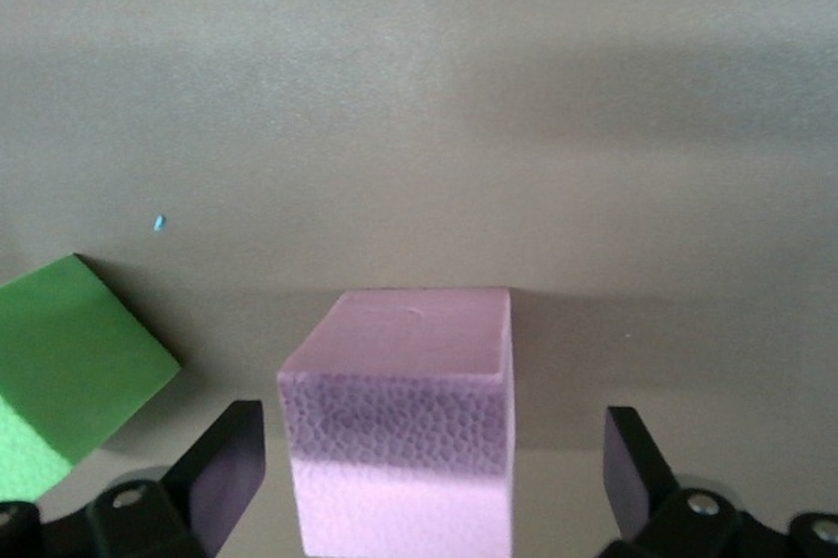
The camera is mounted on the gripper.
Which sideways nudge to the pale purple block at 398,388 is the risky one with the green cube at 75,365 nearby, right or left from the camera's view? left
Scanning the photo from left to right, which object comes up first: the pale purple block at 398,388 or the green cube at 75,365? the green cube
